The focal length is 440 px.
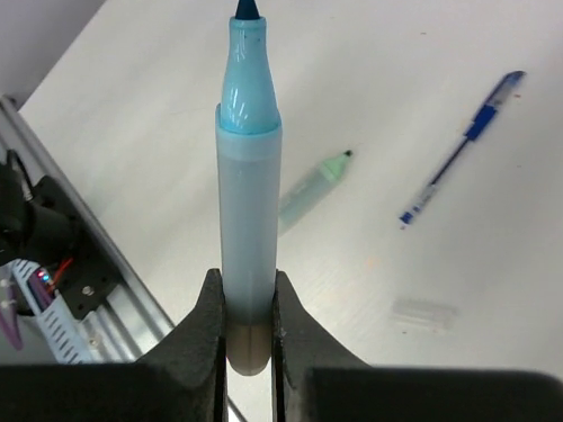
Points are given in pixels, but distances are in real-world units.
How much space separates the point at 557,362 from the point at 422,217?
5.24 inches

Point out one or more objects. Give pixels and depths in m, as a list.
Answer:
- light blue marker (246,174): 0.092 m

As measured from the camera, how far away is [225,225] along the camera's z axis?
0.103 m

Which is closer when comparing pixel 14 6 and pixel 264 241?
pixel 264 241

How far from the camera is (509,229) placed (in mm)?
330

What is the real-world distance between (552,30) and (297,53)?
0.221 metres

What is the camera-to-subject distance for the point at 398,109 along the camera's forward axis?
39.4 centimetres

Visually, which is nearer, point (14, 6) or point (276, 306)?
point (276, 306)

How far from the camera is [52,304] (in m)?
0.486

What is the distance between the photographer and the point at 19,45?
2.066 ft

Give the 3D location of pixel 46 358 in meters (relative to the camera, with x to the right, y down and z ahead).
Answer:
(-0.260, 0.164, 0.468)

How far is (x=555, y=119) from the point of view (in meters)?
0.341

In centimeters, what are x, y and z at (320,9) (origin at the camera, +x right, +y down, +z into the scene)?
(4.0, -20.8, 46.0)

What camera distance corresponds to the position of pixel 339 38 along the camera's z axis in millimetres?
441

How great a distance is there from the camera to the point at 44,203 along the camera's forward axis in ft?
1.709

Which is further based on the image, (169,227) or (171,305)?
(169,227)

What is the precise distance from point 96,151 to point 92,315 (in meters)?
0.203

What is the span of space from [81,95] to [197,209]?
0.895ft
